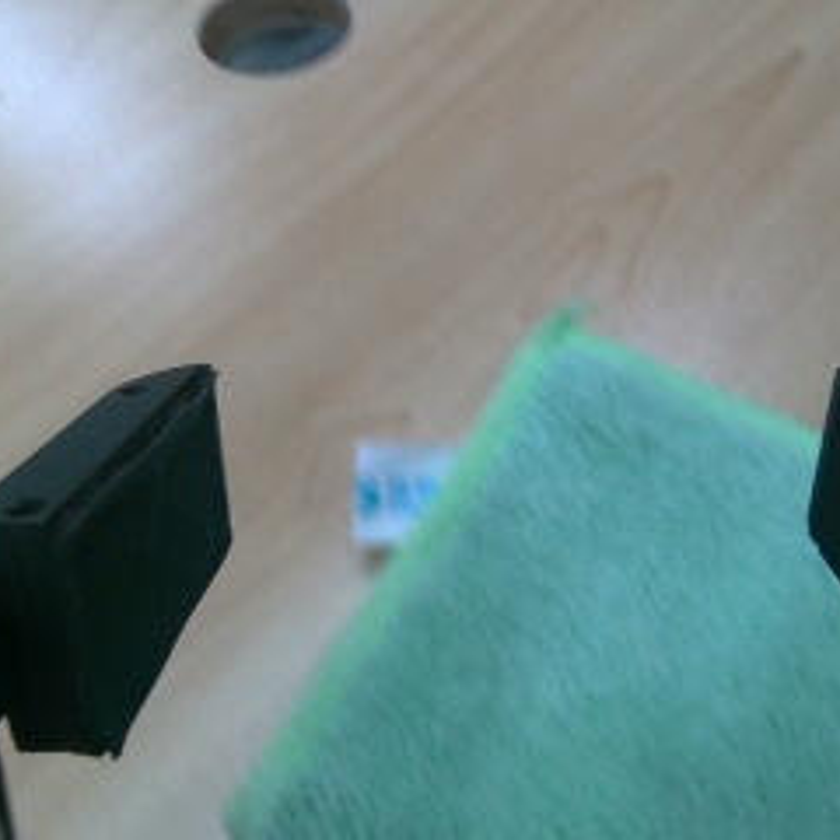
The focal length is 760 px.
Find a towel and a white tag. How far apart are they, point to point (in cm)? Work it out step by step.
Towel: pixel (610, 673), depth: about 14.8 cm
White tag: pixel (397, 467), depth: about 16.9 cm
Difference across the image: about 5.8 cm
Depth difference = 16.9 - 14.8 = 2.1 cm
Total distance = sqrt(difference across the image^2 + depth difference^2) = sqrt(5.8^2 + 2.1^2) = 6.2 cm
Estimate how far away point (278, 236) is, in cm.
20.1
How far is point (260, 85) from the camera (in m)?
0.228
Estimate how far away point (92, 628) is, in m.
0.070
